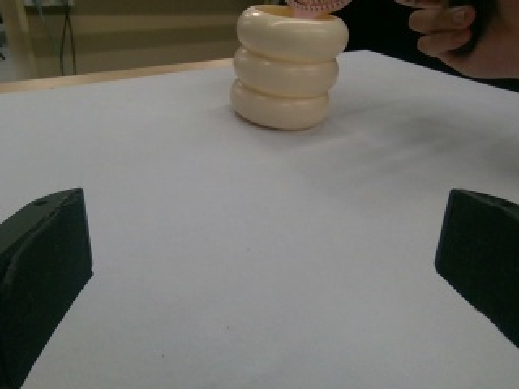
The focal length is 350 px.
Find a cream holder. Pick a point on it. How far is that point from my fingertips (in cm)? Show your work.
Where the fingertips would meet: at (257, 214), depth: about 11.2 cm
Cream holder: at (284, 60), depth: about 30.5 cm
Forward = object depth - fingertip depth = 30.5 - 11.2 = 19.3 cm
Right of the fingertips: about 4.2 cm
Down from the fingertips: about -12.3 cm
Total distance = sqrt(forward^2 + right^2 + down^2) = sqrt(19.3^2 + 4.2^2 + (-12.3)^2) = 23.3 cm
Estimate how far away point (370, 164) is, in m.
0.296
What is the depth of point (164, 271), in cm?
18.3
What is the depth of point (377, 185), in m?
0.269
